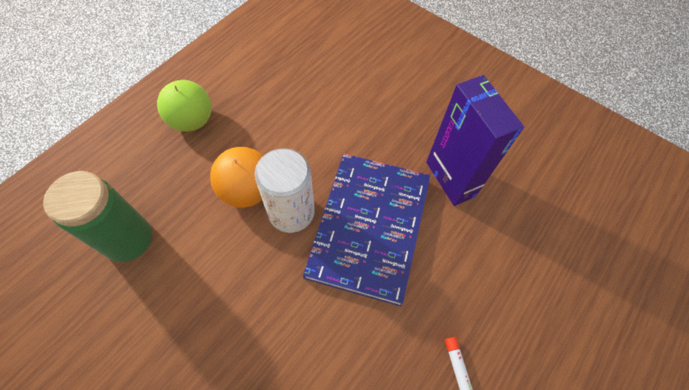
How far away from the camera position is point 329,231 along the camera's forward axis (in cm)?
57.0

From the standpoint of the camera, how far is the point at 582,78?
71.25 inches

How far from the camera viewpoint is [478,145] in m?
0.488

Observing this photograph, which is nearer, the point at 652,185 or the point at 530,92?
the point at 652,185

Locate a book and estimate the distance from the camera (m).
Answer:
(369,230), 0.572 m

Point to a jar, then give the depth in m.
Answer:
(97,216), 0.457 m

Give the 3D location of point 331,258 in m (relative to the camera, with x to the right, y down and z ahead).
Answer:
(-0.018, 0.085, 0.552)

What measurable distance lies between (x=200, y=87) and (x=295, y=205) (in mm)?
262

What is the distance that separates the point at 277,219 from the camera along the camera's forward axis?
0.546 m

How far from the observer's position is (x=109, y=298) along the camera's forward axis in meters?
0.539

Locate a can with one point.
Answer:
[286,189]

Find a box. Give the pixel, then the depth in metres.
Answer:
(472, 139), 0.496 metres

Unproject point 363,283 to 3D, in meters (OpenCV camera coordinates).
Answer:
(0.025, 0.115, 0.539)

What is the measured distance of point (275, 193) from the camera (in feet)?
1.568

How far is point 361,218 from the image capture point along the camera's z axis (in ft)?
1.900

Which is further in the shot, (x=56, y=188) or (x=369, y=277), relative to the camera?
(x=369, y=277)

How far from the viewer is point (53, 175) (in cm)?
61.6

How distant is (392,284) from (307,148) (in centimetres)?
24.8

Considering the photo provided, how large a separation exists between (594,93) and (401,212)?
160.7cm

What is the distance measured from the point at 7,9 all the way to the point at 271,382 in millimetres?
2289

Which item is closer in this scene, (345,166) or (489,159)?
(489,159)
